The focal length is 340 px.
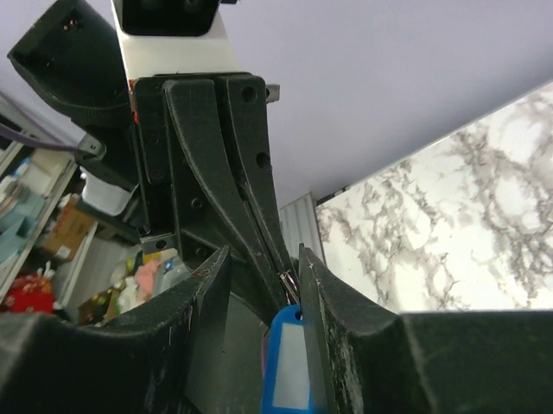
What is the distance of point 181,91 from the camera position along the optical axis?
145 millimetres

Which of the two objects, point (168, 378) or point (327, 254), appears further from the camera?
point (327, 254)

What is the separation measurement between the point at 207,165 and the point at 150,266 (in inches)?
83.95

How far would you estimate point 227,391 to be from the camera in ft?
2.240

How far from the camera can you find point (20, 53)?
0.177 metres

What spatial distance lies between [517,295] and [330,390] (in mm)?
528

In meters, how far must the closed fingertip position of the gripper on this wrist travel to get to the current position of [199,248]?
0.050

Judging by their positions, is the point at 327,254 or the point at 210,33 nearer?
the point at 210,33

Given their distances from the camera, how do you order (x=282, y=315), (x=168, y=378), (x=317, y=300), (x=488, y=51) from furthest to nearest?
(x=488, y=51) → (x=282, y=315) → (x=317, y=300) → (x=168, y=378)

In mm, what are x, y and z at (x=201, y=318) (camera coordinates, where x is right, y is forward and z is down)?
(-21, 91, 30)

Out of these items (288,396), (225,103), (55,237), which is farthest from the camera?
(55,237)

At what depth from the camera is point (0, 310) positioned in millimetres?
1706

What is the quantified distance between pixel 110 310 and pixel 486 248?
216.2 centimetres

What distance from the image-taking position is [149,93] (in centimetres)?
15.0

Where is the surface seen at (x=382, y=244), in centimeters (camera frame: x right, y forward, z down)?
(20.0, 65.6, 6.9)

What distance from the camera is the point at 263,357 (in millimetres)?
673

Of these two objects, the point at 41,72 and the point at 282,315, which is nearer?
the point at 282,315

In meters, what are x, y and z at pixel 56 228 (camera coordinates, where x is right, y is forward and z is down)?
(-1.389, 2.100, 0.126)

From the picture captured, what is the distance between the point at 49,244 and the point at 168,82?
2325mm

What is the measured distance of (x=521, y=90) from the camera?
67.3cm

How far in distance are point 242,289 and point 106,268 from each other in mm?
2631

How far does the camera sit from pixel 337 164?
796 mm

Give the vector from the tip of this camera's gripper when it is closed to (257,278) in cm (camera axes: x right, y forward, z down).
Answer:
(-0.3, 0.0, 1.1)

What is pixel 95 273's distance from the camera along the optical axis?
2359mm

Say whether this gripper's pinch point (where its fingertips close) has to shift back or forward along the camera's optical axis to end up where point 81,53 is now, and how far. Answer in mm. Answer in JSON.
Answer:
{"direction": "forward", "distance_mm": 41}

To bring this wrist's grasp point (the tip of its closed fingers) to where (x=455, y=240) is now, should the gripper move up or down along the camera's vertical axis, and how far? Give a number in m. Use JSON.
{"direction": "down", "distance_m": 0.034}

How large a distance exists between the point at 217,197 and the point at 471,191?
1.926 ft
